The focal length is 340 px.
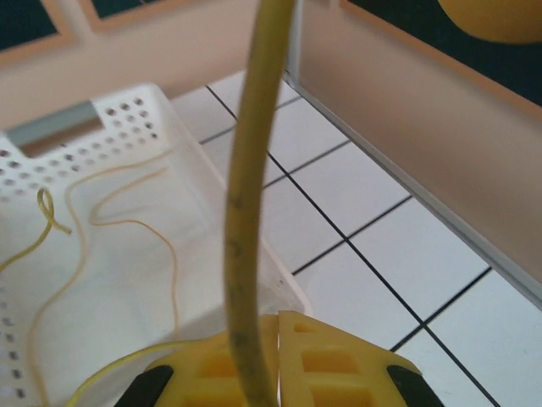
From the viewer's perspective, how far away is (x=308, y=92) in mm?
505

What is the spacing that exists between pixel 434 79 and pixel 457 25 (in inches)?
2.04

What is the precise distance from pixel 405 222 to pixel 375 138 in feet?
0.484

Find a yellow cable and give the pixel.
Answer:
[246,170]

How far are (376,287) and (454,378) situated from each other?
0.089 meters

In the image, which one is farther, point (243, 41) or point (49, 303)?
point (243, 41)

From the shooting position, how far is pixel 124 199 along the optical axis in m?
0.357

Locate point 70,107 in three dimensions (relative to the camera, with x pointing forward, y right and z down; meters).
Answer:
(0.320, -0.193, -0.096)

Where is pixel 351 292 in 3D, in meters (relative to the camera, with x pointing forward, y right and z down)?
(0.300, 0.072, 0.077)

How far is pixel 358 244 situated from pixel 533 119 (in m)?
0.182

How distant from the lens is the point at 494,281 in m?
0.303

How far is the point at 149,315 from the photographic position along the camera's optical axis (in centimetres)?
28.9

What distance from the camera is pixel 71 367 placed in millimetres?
265

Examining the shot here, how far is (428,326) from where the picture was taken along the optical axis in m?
0.283

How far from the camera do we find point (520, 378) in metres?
0.259

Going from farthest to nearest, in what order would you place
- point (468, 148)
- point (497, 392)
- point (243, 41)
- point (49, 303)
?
1. point (243, 41)
2. point (468, 148)
3. point (49, 303)
4. point (497, 392)

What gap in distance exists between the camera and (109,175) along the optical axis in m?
0.374

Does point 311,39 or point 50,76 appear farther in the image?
point 311,39
